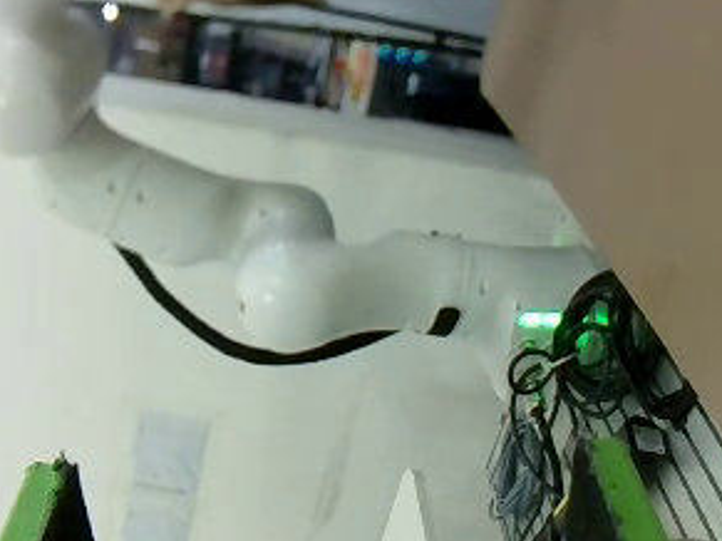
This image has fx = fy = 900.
Query: The spot at column 554, row 462 is how far from the camera in cm?
Result: around 89.7 cm
Query: How far does the spot at column 440, row 438 sit from the spot at column 83, row 445 in cm?
Result: around 72.9 cm
Query: For this image, determine the depth of the spot at column 440, row 438. (Unit: cm)
Result: around 180.3 cm
Query: How far back from the lens is the spot at column 83, row 445 in cm?
Result: around 182.3 cm
Query: how far away is the spot at column 628, row 418 from the camera in this shot
(Unit: cm)
Result: around 80.6 cm
Query: Under 200 cm from the camera, the spot at column 313, row 279? (yes/no)
Result: yes
Query: Can you estimate how far the spot at column 13, row 306 is from the spot at column 313, row 279 in cm?
Result: around 106.8 cm
Query: Quick one: the spot at column 571, row 289 nearer the lens than the spot at column 13, row 306? (yes/no)
Result: yes
